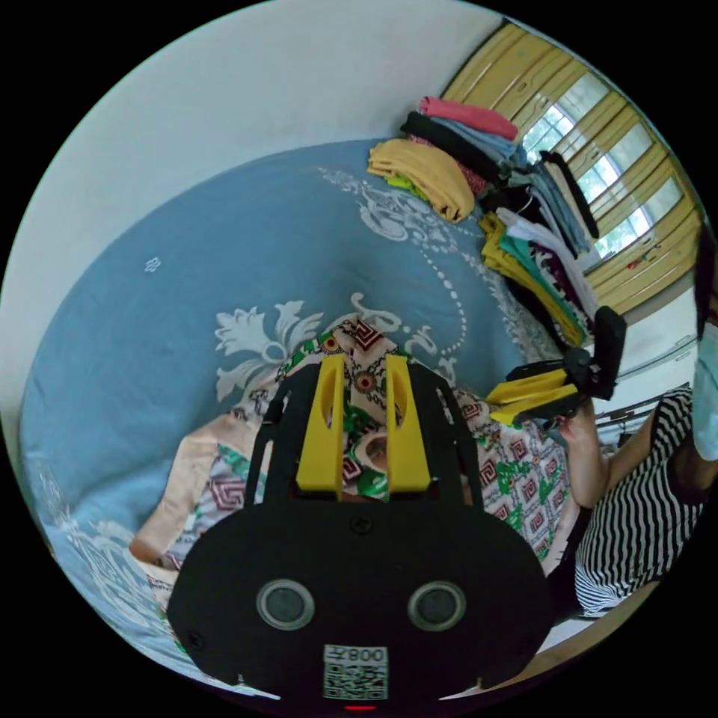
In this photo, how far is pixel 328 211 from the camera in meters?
0.270

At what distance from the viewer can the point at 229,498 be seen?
0.432 feet

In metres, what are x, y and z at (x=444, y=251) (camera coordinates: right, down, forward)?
(0.152, -0.207, 0.335)

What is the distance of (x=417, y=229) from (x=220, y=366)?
0.375m

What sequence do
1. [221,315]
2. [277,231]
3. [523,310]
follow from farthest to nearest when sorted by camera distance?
1. [523,310]
2. [277,231]
3. [221,315]

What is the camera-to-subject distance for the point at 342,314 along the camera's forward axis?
0.732ft

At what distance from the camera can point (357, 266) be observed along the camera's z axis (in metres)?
0.252

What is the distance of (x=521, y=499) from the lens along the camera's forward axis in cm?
23.0

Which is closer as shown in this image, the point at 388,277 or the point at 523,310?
the point at 388,277

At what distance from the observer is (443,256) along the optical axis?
0.328 m

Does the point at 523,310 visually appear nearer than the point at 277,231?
No

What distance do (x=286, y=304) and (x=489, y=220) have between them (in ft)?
2.017

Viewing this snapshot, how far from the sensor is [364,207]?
11.87 inches

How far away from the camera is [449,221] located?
0.394m

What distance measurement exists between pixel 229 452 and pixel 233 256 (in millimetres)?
208

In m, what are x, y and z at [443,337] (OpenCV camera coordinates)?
(0.108, -0.037, 0.264)

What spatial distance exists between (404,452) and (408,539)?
32 mm

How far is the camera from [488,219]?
45.4 cm

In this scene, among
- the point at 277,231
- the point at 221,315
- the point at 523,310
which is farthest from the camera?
the point at 523,310

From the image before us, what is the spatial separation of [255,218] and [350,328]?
208mm

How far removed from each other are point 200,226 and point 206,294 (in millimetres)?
122

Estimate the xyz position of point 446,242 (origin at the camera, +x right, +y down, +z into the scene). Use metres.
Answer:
(0.164, -0.237, 0.349)

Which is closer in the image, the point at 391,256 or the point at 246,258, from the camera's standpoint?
the point at 246,258
